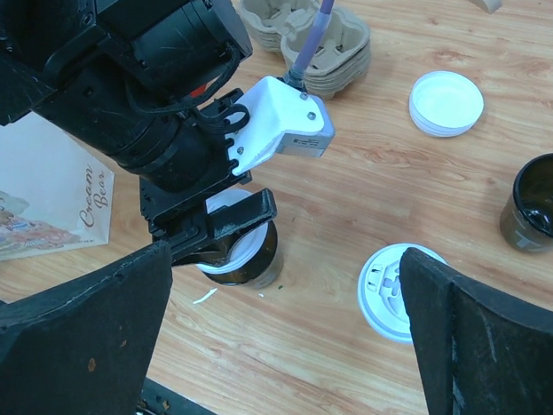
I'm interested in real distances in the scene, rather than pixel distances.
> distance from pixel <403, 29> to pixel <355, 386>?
About 51.0 cm
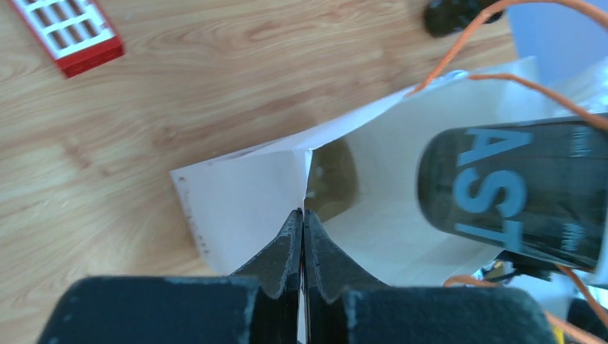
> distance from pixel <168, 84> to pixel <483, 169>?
About 33.8 cm
